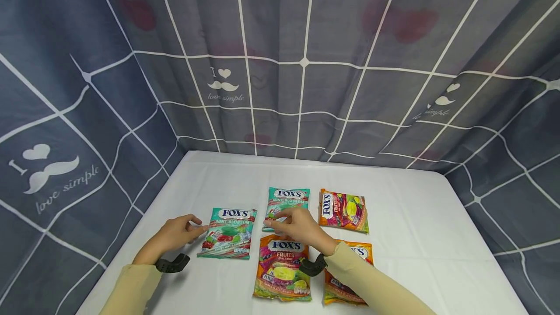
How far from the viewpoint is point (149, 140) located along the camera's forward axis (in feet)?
2.000

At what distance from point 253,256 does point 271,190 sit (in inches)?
8.91

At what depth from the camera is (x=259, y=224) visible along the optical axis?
591 millimetres

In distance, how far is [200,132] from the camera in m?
0.740

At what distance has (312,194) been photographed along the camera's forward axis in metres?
0.675

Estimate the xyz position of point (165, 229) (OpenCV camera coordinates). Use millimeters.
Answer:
(-263, 180, 456)

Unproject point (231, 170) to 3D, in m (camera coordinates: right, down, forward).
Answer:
(-0.189, 0.056, 0.751)

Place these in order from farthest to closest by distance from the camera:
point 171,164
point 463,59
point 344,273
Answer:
point 171,164 > point 463,59 > point 344,273

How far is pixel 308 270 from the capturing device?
41.0cm

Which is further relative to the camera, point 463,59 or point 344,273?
point 463,59

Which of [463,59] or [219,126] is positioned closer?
[463,59]

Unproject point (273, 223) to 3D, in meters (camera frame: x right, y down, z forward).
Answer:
(-0.020, 0.174, 0.477)

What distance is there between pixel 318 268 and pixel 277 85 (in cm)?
49.4

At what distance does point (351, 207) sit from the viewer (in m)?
0.620

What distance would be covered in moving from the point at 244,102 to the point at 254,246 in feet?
1.517

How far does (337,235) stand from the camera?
1.932ft

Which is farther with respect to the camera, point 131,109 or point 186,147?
point 186,147

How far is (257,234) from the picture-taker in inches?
22.42

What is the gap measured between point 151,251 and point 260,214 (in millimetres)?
286

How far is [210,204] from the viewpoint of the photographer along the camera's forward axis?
2.069 feet

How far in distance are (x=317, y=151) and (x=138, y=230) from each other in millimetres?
626

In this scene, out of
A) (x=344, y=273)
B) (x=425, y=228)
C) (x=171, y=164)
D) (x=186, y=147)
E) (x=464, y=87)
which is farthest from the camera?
(x=186, y=147)

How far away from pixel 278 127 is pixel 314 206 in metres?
0.310
